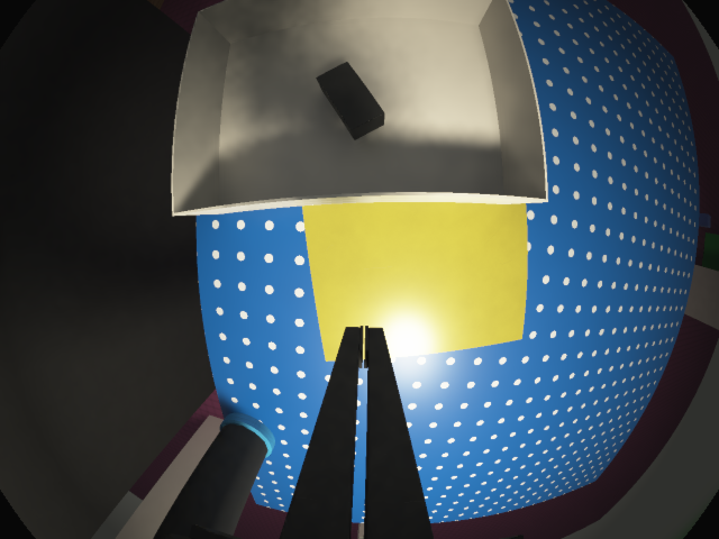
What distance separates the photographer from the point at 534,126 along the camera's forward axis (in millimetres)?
160

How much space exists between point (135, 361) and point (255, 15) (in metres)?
0.707

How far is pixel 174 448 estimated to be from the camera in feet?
4.414

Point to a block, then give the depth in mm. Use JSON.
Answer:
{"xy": [352, 100], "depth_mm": 201}

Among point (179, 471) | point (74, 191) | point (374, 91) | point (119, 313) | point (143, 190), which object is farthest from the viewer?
point (179, 471)

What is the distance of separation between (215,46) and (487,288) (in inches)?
16.52

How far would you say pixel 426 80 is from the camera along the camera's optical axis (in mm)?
220

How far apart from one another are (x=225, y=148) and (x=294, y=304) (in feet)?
0.644

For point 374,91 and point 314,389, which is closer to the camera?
point 374,91

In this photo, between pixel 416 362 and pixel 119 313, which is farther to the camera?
pixel 119 313

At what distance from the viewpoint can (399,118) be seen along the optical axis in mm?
232

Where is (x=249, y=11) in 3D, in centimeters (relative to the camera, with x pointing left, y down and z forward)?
(11.9, -28.1, 16.8)

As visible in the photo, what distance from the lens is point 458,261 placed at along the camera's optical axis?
25.9cm

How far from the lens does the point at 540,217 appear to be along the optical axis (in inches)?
9.55

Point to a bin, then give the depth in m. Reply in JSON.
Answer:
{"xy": [300, 143], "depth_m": 0.243}

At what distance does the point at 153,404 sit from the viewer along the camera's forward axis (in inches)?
18.77

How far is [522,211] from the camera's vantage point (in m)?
0.243

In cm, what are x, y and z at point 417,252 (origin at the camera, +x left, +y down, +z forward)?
(-5.9, -1.8, 26.1)

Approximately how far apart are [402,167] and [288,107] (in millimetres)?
140
